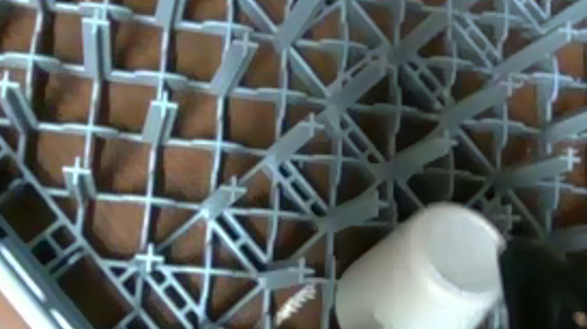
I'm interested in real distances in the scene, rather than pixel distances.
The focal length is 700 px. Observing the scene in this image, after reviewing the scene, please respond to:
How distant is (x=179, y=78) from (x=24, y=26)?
9.8cm

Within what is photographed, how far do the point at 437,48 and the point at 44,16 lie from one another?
256 mm

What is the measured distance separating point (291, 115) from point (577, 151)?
8.02 inches

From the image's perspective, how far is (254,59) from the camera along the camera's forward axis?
44.9 cm

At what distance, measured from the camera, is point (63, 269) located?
0.390 meters

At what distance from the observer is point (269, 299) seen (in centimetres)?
41.9

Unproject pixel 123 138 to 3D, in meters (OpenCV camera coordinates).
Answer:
(-0.103, -0.015, 0.420)

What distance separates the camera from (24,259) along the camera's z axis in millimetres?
366

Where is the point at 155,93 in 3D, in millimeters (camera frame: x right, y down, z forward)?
(-85, -43, 428)

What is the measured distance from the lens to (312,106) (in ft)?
1.481

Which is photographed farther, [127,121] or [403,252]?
[127,121]

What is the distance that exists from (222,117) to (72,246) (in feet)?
0.390

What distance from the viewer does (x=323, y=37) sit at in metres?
0.464

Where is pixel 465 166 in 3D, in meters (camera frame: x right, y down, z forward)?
(0.113, 0.002, 0.469)

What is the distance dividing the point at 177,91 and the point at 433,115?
0.554 ft

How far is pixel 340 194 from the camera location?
17.58 inches

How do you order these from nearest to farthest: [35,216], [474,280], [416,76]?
[474,280], [35,216], [416,76]

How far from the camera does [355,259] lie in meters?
0.441

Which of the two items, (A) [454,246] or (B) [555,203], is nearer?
(A) [454,246]

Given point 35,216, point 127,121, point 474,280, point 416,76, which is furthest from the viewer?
point 416,76

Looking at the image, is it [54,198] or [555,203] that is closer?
[54,198]

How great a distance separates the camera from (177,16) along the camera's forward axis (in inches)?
17.22

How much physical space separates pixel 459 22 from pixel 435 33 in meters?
0.021
